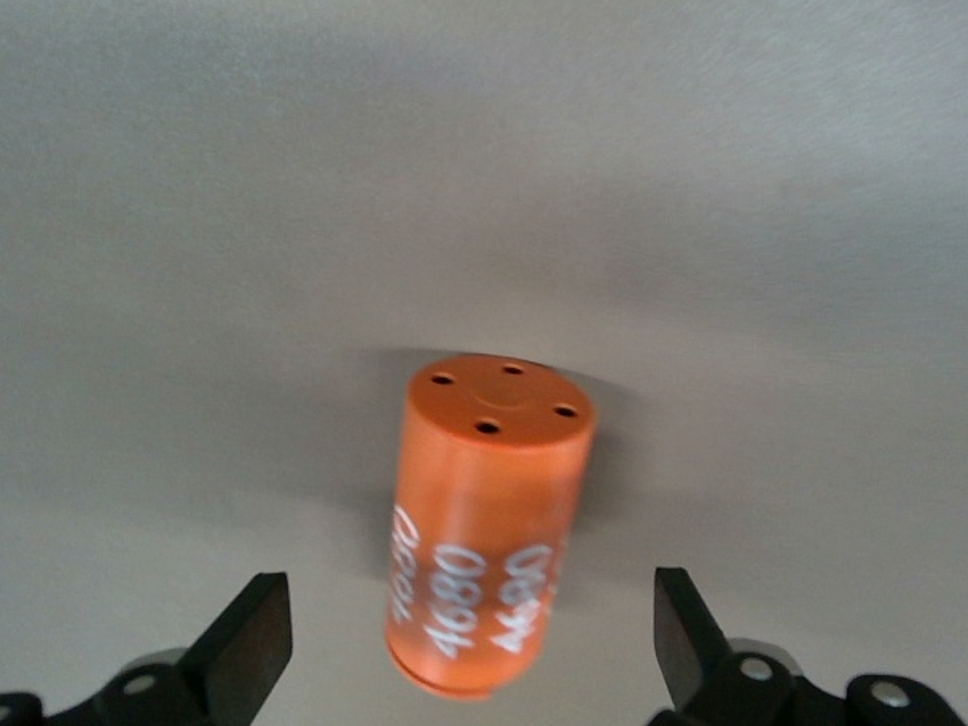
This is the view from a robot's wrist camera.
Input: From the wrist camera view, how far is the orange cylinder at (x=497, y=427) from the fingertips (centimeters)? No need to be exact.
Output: approx. 5 cm
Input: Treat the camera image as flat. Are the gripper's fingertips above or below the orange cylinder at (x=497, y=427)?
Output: below
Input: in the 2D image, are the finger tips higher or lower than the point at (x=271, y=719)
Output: higher
